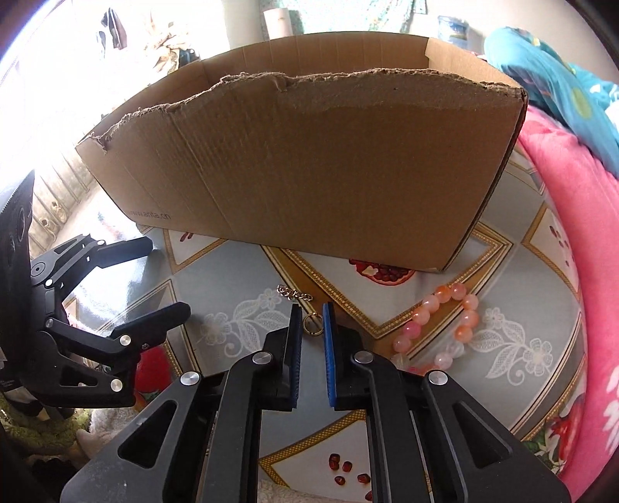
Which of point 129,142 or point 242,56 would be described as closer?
point 129,142

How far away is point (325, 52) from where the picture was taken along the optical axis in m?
0.196

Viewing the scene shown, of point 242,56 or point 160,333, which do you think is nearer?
point 160,333

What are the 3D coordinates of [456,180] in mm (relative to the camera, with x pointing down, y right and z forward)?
(-28, 52, 75)

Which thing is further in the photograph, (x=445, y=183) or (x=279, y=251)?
(x=279, y=251)

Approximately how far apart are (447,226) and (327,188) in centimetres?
5.8

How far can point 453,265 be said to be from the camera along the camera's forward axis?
13.0cm

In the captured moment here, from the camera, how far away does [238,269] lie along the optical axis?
5.98 inches

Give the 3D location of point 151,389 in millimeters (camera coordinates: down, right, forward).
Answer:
(88, -108, 108)

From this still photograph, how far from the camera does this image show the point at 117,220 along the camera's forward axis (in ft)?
0.690

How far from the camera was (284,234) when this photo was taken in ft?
0.460

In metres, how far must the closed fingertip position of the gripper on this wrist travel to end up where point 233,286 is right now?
0.059

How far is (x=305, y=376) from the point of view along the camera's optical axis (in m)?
0.111

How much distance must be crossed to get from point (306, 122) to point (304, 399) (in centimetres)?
12.2

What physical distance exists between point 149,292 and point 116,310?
0.145 feet

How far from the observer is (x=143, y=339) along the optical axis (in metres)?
0.100

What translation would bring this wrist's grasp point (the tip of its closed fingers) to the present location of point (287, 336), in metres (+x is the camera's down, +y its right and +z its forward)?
(-0.004, -0.013, -0.038)

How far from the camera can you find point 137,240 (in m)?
0.157

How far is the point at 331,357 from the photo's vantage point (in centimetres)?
8.0

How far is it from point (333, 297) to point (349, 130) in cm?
9.0

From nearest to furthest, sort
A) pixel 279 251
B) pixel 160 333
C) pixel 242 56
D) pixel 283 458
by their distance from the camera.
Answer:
pixel 283 458
pixel 160 333
pixel 279 251
pixel 242 56

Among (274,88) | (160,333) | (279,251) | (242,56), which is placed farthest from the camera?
(242,56)

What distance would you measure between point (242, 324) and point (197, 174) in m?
0.088

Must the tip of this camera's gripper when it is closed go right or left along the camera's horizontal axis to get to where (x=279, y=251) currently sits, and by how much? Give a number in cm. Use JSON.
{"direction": "left", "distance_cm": 2.5}

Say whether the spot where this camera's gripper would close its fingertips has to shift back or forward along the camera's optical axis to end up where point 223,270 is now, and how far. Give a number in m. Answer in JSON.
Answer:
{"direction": "forward", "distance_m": 0.024}

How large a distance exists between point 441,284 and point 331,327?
0.075m

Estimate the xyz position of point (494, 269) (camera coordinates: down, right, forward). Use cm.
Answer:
(0.9, 11.2, 11.9)
